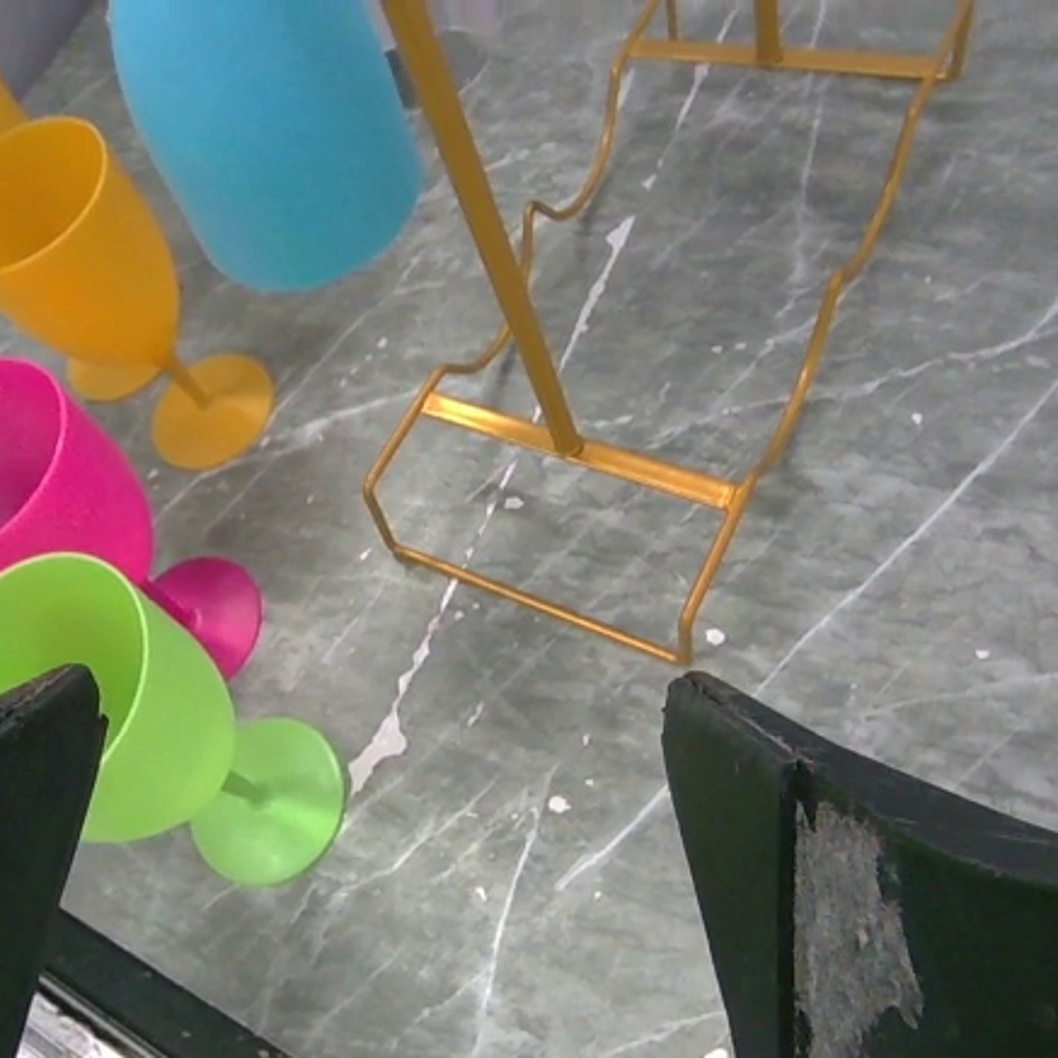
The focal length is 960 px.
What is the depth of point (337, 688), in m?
0.434
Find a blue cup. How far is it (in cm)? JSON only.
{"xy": [267, 115], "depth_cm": 25.7}
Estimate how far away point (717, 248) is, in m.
0.473
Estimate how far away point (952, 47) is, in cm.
46.1
